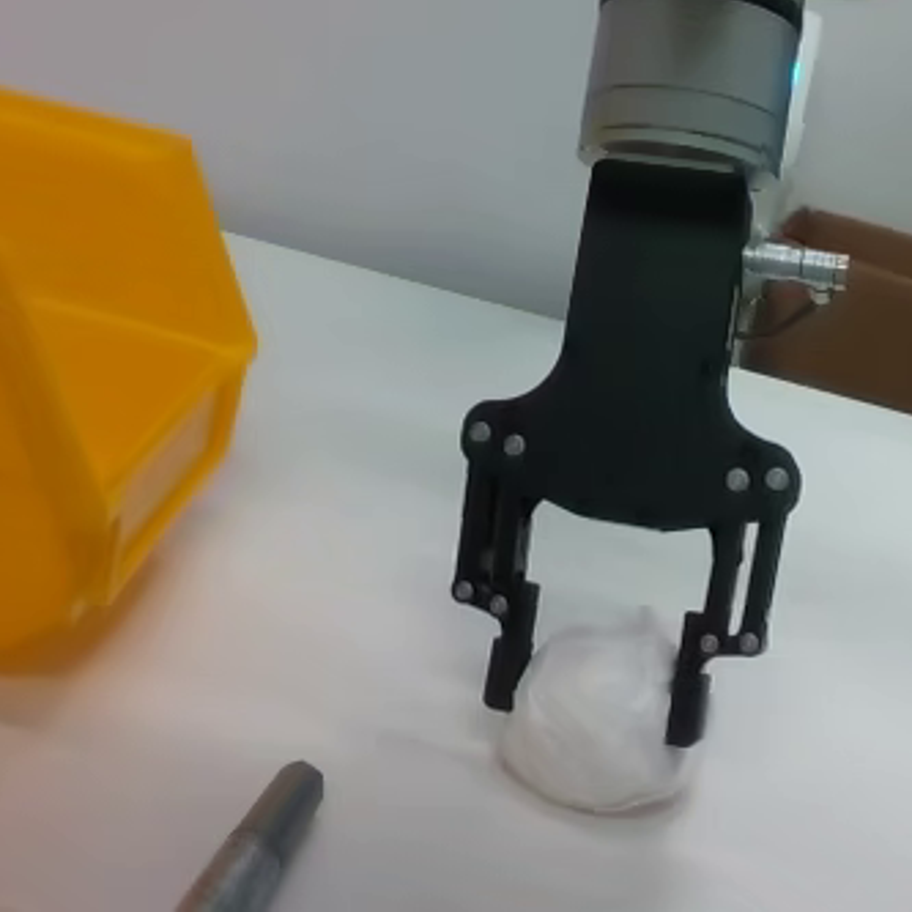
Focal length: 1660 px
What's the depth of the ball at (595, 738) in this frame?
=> ~43.8 cm.
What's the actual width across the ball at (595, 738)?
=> ~4.5 cm.
